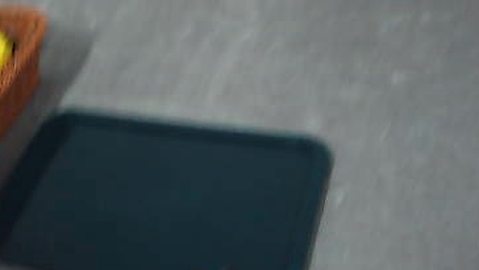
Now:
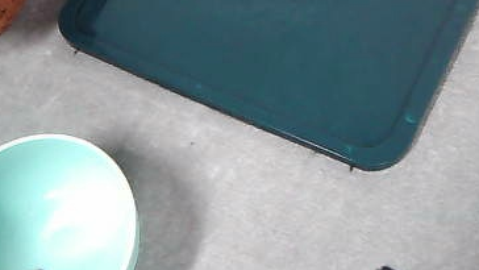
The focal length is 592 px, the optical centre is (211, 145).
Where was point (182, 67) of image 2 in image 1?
[91, 262]
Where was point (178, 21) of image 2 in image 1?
[84, 223]
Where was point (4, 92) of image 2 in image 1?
out of view
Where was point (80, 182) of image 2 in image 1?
out of view
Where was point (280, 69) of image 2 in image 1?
[179, 248]
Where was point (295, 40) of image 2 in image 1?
[188, 221]
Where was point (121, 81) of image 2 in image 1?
out of view
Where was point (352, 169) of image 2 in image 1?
out of view
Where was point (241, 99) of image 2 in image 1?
out of view
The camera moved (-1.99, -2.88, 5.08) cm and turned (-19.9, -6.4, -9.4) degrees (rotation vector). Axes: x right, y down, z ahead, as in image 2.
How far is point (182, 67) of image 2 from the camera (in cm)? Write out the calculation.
Match in image 1: (91, 262)
Lens distortion: small
With the camera's turn undone = (91, 262) rotated by (19.9, 6.4, 9.4) degrees = (159, 39)
Shift in y = 39 − 67 = -28 px
Pixels from centre = 39 − 145 = -106 px
Depth = (focal length × move down − pixels from centre × move ahead) ÷ shift = (592 × (-2.88) − (-106) × 5.08) ÷ (-28) = (-1704.96 − (-538.48)) ÷ (-28) = -1166.48 ÷ (-28) = 41.7 cm
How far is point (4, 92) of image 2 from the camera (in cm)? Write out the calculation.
Match in image 1: out of view, so can't triangulate
Depth by eye ≈ 43.3 cm
